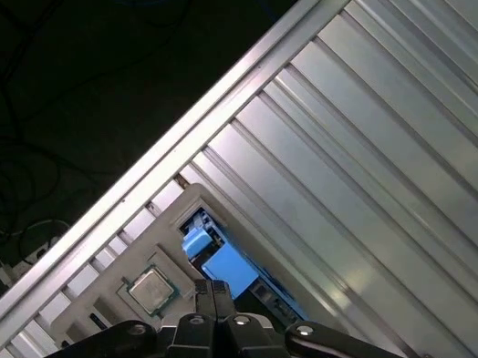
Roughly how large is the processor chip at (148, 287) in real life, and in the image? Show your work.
Actual size ≈ 3.5 cm
Edges: (139, 277), (164, 304)
Size in pixels = √((164 - 139)² + (304 - 277)²) = 37 px
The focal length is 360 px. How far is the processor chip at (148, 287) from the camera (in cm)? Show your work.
Depth = focal length · actual size / size in pixels = 360 · 3.5 / 37 = 34.1 cm
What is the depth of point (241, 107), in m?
0.37
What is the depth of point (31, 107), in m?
1.20
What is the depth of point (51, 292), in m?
0.36
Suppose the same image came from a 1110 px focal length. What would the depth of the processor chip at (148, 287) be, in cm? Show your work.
Depth = focal length · actual size / size in pixels = 1110 · 3.5 / 37 = 105.0 cm
